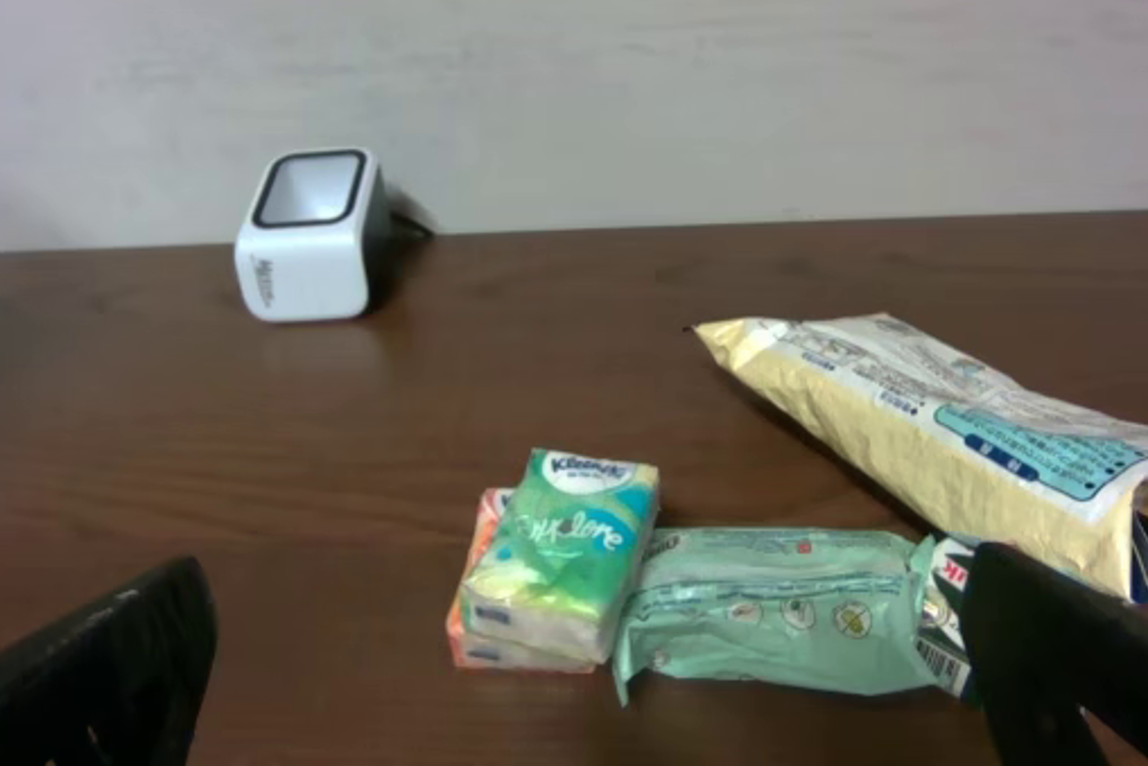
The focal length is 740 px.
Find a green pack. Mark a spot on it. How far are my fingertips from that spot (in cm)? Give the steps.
Where the fingertips would meet: pixel (574, 625), depth ≈ 9.5 cm
Green pack: pixel (550, 581), depth ≈ 24.1 cm
Forward = object depth - fingertip depth = 24.1 - 9.5 = 14.6 cm
Right of the fingertips ≈ -0.8 cm
Down from the fingertips ≈ 3.9 cm
Total distance = √(forward² + right² + down²) = √(14.6² + (-0.8)² + 3.9²) = 15.1 cm
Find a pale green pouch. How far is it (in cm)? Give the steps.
Pixel: (787, 606)
Opposite edges: (625, 617), (921, 607)
Span in the image = √((921 - 625)² + (617 - 607)²) = 296 px
True span ≈ 9.5 cm
Depth = focal length · true span / span in the image = 740 · 9.5 / 296 = 23.8 cm
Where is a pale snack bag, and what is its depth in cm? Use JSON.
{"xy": [1022, 471], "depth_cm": 24.6}
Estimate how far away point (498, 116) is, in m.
0.574
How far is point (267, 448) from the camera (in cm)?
39.8
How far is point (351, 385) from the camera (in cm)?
44.4
